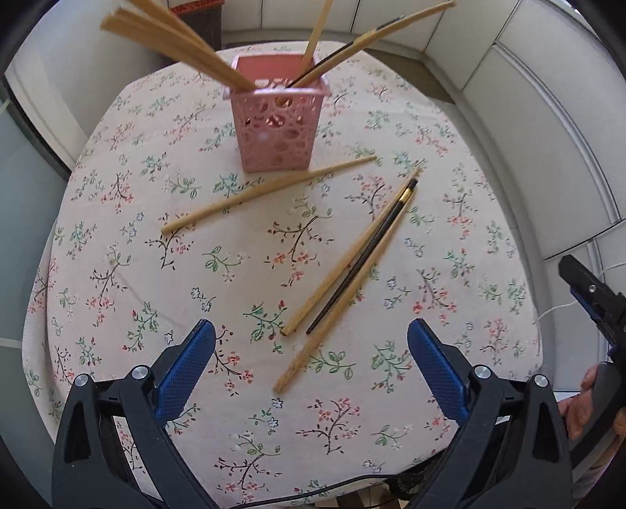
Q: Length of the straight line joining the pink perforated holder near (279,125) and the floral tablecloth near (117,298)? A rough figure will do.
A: 215 mm
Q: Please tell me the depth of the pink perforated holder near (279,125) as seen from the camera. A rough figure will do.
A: 174 mm
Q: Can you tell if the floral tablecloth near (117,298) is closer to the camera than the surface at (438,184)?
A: yes
